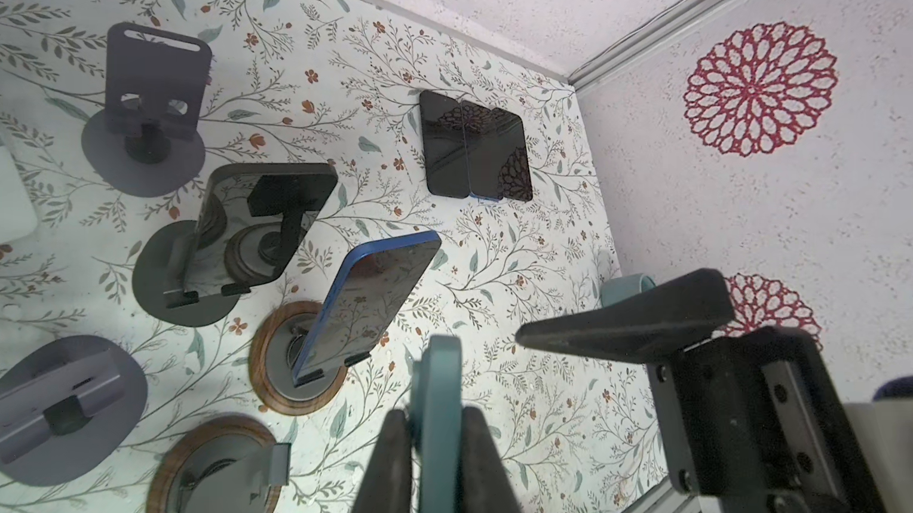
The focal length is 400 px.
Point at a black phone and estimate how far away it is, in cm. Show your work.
Position in the image: (441, 113)
Edge pixels: (439, 93), (448, 196)
Span in the image = √((448 - 439)² + (196 - 93)²) = 103 px
Actual span ≈ 14.2 cm
Distance from the camera = focal length · actual span / span in the image = 400 · 14.2 / 103 = 55.1 cm
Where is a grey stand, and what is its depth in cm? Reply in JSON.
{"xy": [210, 310], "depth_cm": 33.4}
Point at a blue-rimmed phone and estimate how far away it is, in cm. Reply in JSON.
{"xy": [385, 266], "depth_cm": 24.5}
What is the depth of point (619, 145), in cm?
85.5
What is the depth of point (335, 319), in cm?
25.9
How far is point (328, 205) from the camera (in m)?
0.427
